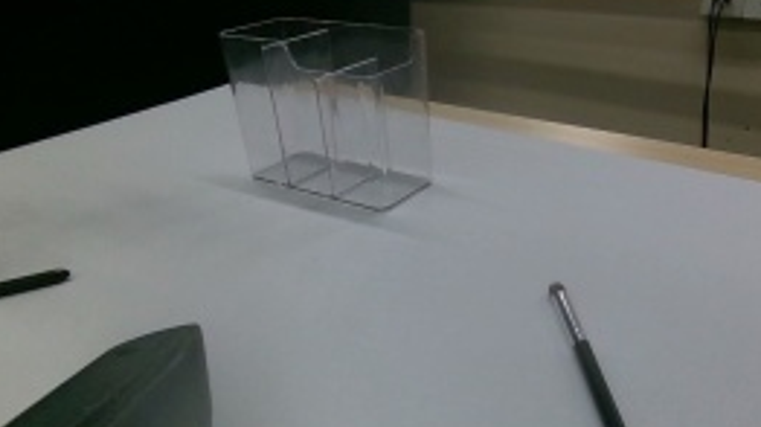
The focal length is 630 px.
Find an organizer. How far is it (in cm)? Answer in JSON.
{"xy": [329, 76], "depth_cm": 36.9}
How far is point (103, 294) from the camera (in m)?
0.333
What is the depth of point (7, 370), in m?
0.282
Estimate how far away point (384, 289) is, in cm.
32.6
